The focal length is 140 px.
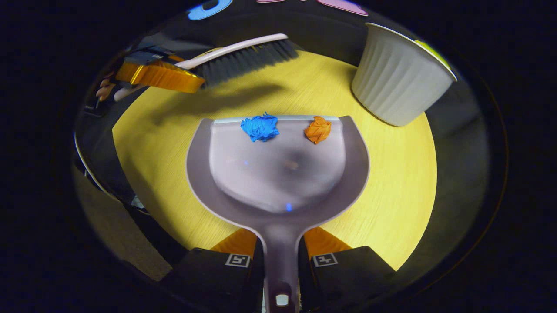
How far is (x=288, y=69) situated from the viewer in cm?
31.5

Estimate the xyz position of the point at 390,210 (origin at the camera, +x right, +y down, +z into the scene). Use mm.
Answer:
(191, 99, 168)

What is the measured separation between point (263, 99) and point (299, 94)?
3.10 inches

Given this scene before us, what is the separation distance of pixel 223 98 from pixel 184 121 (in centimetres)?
11.3

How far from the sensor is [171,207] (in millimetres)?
187

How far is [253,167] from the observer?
184 mm

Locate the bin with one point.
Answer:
(398,78)

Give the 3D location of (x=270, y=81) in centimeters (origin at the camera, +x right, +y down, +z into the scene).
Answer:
(-2.1, -21.8, 29.3)

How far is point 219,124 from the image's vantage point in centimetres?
19.3

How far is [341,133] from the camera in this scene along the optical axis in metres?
0.191

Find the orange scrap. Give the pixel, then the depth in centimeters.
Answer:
(317, 128), 17.8 centimeters

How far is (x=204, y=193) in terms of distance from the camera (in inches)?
5.27

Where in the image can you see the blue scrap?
[260, 127]

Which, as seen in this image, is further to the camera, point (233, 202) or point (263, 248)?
point (233, 202)

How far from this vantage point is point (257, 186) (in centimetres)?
17.5

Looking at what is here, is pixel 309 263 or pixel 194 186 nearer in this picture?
pixel 309 263

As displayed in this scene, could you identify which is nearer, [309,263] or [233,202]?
[309,263]

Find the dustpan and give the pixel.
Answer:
[279, 174]

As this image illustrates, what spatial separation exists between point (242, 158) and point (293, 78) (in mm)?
268

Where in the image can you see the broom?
(243, 56)

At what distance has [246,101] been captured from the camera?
269 mm

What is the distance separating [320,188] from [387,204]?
0.461 ft
